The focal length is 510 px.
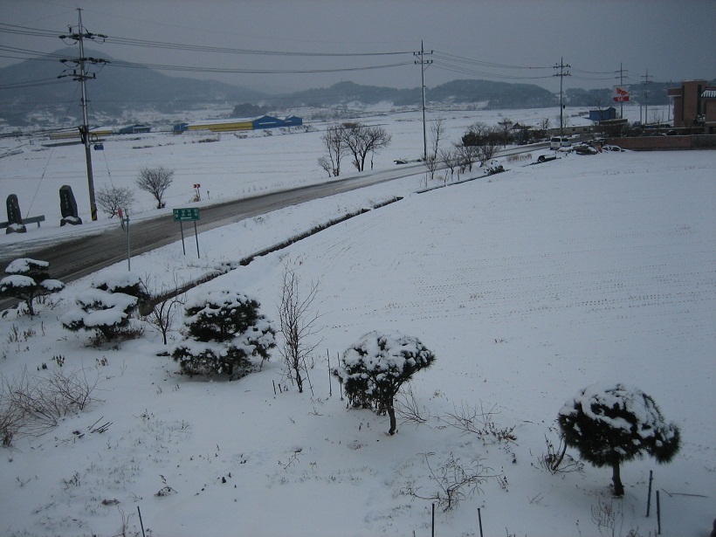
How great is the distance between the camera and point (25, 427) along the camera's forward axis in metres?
7.86

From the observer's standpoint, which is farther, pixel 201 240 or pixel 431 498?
pixel 201 240

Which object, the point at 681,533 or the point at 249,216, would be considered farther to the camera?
the point at 249,216

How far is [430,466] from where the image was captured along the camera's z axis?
698cm

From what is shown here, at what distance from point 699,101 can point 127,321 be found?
7425 cm

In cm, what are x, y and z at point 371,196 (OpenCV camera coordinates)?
(85, -447, 3203)

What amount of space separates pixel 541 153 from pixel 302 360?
159 feet

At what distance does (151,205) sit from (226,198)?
842cm

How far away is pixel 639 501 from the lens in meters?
6.27

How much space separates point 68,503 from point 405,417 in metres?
4.79

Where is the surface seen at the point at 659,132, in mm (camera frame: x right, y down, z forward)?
(34940, -15776, 59406)

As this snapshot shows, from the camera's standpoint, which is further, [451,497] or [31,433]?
[31,433]

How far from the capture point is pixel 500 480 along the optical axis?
661cm

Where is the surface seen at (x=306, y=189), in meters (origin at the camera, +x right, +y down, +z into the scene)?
(-3.50, -5.30, 34.56)

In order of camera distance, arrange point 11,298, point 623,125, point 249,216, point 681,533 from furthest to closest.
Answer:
point 623,125
point 249,216
point 11,298
point 681,533

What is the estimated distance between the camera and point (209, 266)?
1892 centimetres

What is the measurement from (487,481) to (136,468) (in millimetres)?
4602

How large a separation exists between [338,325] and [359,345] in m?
7.05

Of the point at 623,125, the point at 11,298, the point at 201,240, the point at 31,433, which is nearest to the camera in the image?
the point at 31,433

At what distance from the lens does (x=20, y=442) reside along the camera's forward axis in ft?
24.6

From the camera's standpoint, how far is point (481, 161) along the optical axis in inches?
1724

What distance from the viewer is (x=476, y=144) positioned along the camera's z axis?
4906cm

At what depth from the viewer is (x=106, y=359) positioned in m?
10.5
